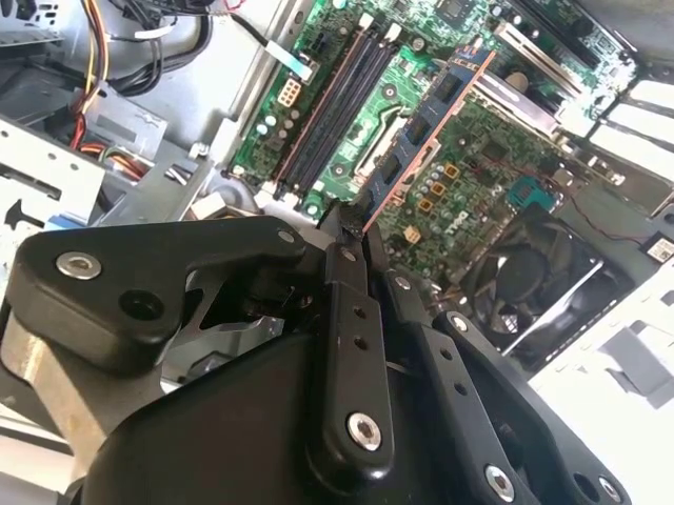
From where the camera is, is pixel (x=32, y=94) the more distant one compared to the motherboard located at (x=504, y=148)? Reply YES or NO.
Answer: NO
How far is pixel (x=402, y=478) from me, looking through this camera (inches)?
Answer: 2.5 in
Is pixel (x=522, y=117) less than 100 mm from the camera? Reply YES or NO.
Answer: NO
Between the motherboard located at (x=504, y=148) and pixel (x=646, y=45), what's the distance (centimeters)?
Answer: 11.6 cm
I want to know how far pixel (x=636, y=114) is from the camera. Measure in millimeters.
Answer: 318 mm
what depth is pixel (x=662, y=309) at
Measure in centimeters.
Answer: 45.7 cm
